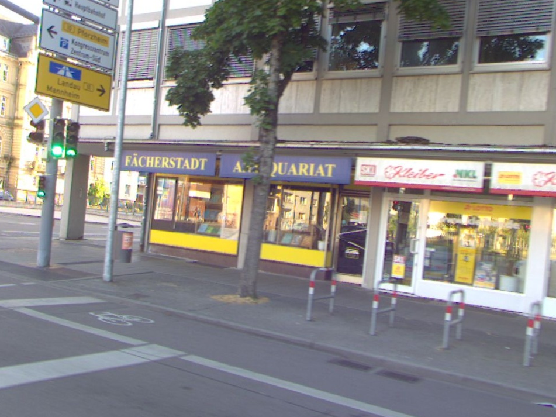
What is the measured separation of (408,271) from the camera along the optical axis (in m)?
14.9

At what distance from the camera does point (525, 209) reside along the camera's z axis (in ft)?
40.5

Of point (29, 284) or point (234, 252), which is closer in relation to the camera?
point (29, 284)

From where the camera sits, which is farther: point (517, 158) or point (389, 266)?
point (389, 266)

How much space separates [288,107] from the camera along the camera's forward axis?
50.0 feet

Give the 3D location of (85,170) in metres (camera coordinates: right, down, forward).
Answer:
(-6.60, -1.25, 19.50)

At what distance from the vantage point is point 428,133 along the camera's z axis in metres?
13.5

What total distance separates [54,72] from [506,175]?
9437mm

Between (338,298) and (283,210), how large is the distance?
13.9 ft

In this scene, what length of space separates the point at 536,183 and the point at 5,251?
1239 centimetres

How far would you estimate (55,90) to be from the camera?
1234cm

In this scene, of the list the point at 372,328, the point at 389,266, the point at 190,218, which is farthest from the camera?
the point at 190,218

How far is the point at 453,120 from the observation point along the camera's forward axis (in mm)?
13145

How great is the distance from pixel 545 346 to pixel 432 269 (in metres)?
6.03

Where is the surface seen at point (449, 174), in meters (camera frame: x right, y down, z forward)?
(3.35, -0.64, 11.53)

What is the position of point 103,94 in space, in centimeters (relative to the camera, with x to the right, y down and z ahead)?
(-408, -255, 1335)

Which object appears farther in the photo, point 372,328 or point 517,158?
point 517,158

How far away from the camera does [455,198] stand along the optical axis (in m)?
13.1

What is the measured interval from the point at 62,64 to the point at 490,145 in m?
9.46

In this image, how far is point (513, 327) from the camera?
10.5 meters

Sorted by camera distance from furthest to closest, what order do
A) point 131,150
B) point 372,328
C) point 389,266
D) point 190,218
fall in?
point 190,218 → point 131,150 → point 389,266 → point 372,328

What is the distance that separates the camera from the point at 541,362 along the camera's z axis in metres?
7.98

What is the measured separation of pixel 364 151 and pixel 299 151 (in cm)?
160
